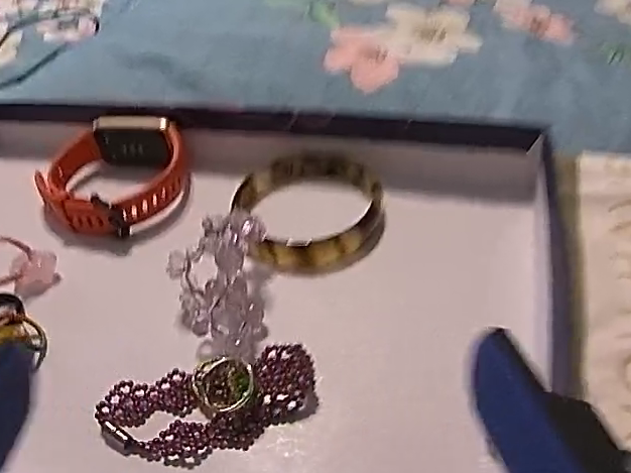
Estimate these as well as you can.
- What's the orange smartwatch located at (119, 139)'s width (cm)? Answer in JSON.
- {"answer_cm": 6.8}
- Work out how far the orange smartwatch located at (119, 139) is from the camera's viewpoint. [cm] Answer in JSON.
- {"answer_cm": 29.7}
